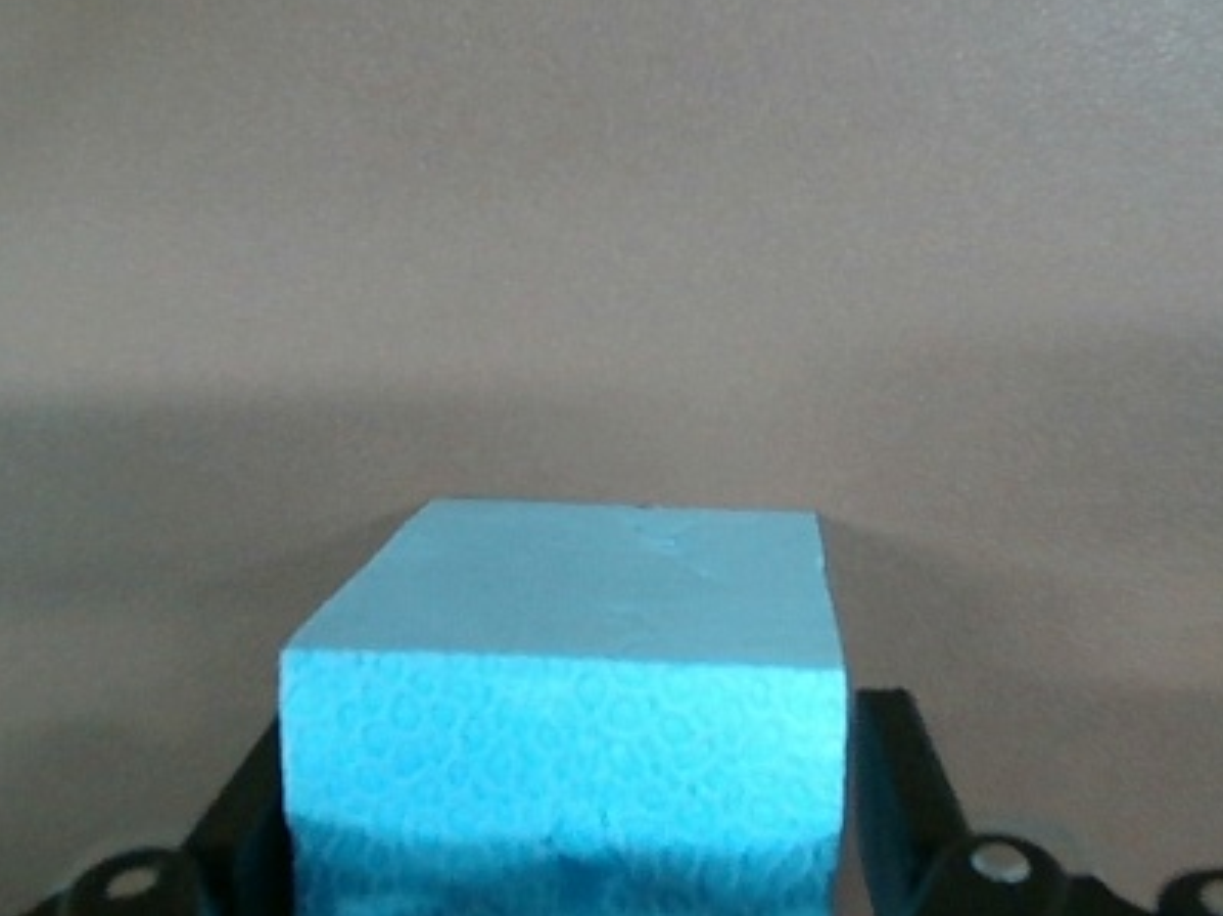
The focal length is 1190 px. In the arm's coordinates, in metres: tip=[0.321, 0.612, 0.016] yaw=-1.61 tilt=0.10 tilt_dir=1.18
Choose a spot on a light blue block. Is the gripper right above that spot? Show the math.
Light blue block: pixel (562, 721)
Going straight down, the gripper lands at: (603, 730)
Offset right in the image ≈ 0.002 m
Offset up in the image ≈ 0.021 m
Image right, in the arm's axes = (cos(yaw), sin(yaw)) = (cos(-1.61), sin(-1.61)) = (-0.039, -0.999)
Image up, in the arm's axes = (-sin(yaw), cos(yaw)) = (0.999, -0.039)
Move = offset right · image right + offset up · image up = 0.002 · (-0.039, -0.999) + 0.021 · (0.999, -0.039) = (0.021, -0.003) m
Goal = tip + move = (0.321, 0.612) + (0.021, -0.003) = (0.342, 0.609) m
Length of the move = √(0.021² + (-0.003)²) = 0.021 m
Lined up (within 0.02 m)? 0.021 ≥ 0.02, so no
